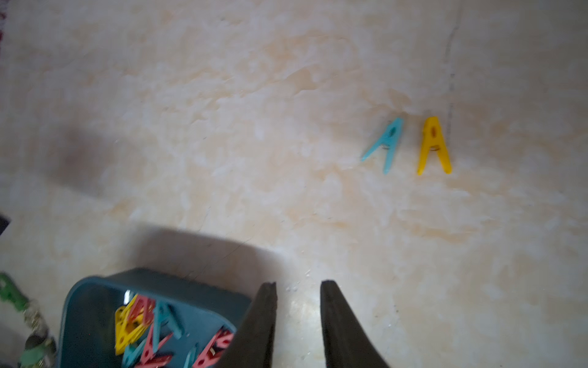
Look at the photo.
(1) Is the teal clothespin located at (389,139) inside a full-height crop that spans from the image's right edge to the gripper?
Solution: yes
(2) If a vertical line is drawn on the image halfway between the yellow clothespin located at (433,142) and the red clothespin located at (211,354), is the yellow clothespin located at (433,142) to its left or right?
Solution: right
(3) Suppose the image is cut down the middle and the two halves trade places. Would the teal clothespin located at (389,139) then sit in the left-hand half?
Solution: yes
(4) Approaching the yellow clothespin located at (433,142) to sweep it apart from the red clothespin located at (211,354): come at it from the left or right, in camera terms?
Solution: left
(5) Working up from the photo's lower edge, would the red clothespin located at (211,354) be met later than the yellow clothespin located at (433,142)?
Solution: no
